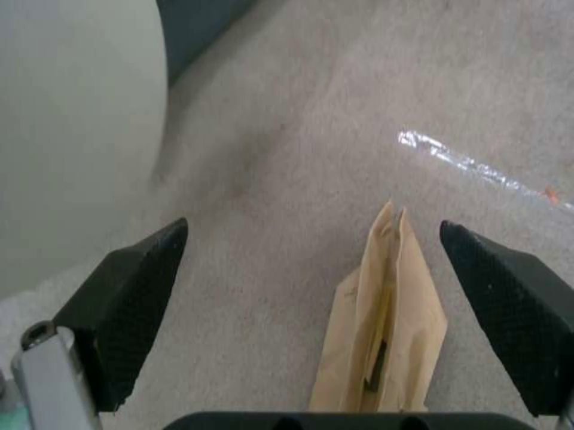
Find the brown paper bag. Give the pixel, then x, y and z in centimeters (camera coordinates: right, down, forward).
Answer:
(383, 334), at (8.5, 8.1, 26.3)

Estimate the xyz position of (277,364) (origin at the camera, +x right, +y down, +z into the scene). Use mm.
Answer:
(-12, 110, 284)

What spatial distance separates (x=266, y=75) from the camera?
1.663 feet

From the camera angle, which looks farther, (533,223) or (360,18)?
(360,18)

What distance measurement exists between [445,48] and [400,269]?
304 millimetres

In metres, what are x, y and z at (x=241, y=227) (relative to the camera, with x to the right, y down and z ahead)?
(-0.061, 0.013, 0.372)

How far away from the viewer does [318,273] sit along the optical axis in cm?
32.1

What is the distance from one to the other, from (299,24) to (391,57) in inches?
7.66

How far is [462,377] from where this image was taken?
243 millimetres

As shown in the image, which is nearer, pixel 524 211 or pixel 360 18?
pixel 524 211

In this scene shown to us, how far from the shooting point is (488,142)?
1.134 ft

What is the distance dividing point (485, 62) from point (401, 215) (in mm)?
238

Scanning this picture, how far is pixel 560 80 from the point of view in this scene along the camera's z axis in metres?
0.365

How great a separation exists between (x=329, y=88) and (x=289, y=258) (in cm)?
22.7

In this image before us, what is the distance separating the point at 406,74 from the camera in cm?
43.1

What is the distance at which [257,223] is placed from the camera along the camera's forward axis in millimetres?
369

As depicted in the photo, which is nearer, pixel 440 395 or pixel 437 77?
pixel 440 395

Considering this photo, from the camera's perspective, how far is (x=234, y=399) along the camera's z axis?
27.6 cm
